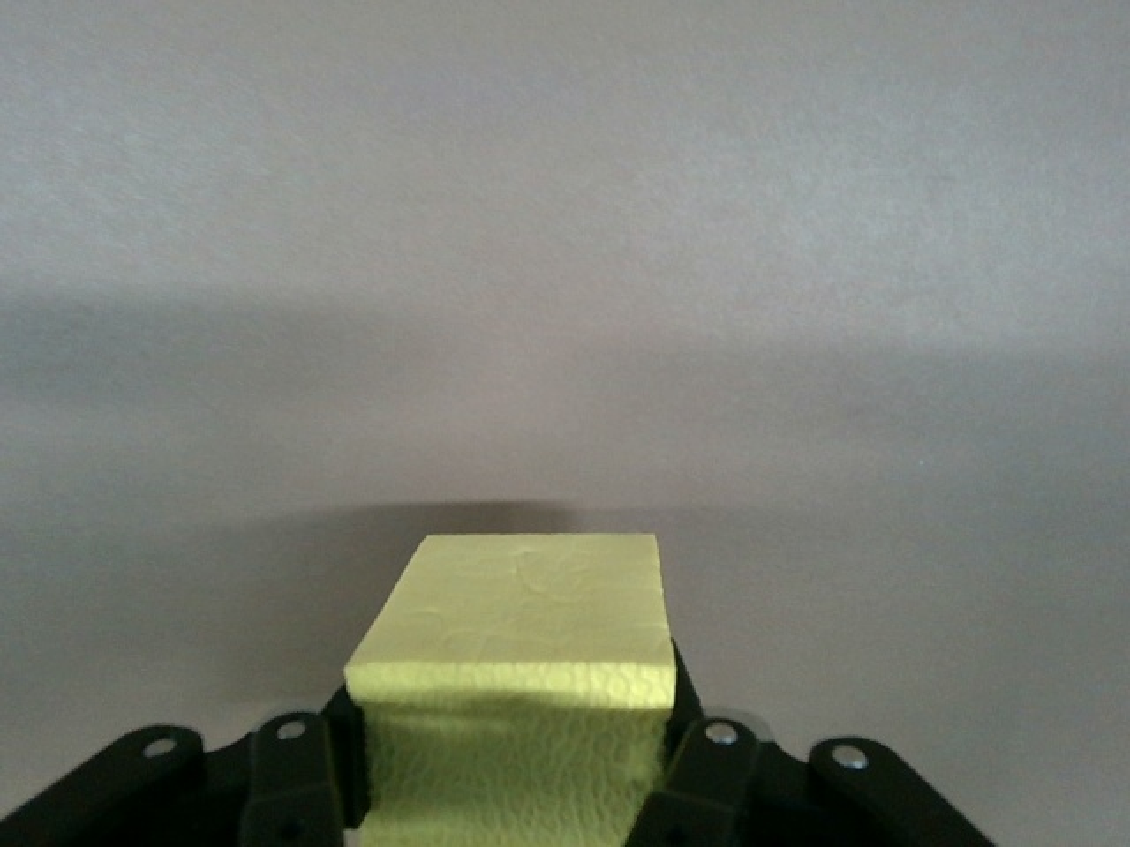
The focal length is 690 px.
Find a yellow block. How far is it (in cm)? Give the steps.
Position in the image: (512, 671)
Edge pixels: (348, 690), (673, 690)
Span in the image = 673 − 348 = 325 px
True span ≈ 5.9 cm
Distance from the camera = focal length × true span / span in the image = 690 × 5.9 / 325 = 12.5 cm
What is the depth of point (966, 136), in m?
0.209
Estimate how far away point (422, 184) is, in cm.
19.8
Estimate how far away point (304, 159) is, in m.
0.194
